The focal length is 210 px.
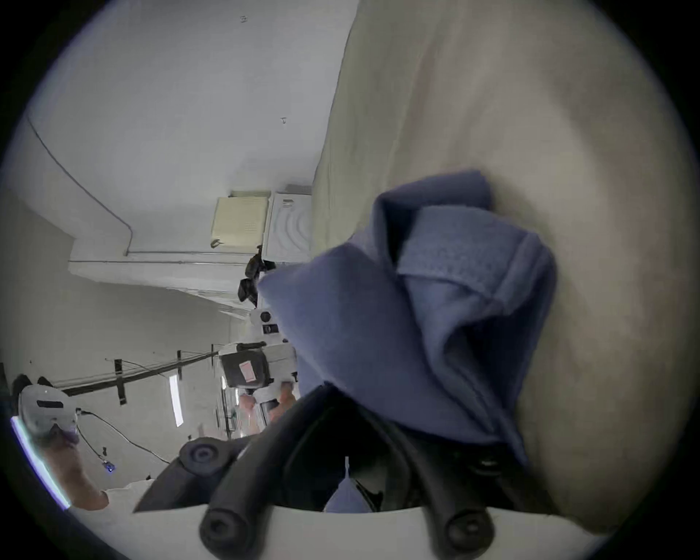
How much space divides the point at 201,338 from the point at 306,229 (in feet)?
14.43

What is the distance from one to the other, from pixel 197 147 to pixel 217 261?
1.33 metres

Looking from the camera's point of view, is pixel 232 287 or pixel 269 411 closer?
pixel 269 411

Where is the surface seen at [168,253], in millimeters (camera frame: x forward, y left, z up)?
(1860, 2188, 333)

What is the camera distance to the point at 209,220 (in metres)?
1.91

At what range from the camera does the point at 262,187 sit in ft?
4.94

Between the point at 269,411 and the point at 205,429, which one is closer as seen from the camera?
the point at 269,411

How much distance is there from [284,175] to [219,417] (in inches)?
199.35

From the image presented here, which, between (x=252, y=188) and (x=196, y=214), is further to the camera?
(x=196, y=214)

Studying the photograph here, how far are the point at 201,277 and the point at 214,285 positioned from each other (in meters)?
0.20

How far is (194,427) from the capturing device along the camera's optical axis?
3.16 metres

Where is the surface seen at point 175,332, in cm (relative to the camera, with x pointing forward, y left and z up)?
(372.5, 418.8, -123.9)

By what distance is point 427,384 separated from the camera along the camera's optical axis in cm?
5.9

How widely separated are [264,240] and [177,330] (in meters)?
4.56

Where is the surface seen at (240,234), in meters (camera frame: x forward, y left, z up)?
(1.430, 0.845, 0.356)

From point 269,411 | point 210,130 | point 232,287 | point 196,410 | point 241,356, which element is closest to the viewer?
point 241,356

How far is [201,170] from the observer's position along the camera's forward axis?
46.27 inches

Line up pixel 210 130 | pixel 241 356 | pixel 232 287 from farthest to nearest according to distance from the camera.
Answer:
pixel 232 287, pixel 210 130, pixel 241 356

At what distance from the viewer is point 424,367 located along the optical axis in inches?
2.43

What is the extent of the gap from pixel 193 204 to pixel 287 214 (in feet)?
3.79

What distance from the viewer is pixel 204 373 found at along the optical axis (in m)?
3.58

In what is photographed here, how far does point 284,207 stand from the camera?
1.40 meters

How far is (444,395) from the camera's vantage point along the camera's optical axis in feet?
0.19
